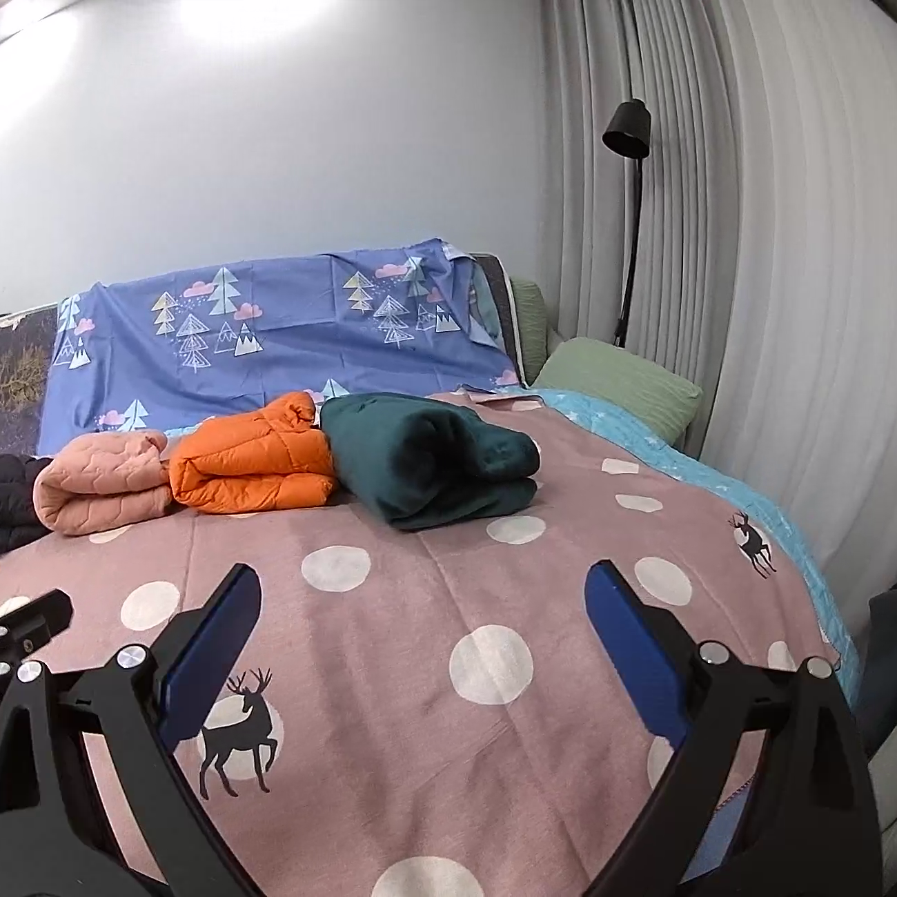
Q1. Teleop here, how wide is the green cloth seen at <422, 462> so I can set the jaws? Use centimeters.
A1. 12.4cm

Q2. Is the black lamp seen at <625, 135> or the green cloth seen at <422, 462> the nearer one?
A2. The green cloth

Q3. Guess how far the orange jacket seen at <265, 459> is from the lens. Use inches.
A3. 17.9in

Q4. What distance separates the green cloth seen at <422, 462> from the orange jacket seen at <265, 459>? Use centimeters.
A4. 19.0cm

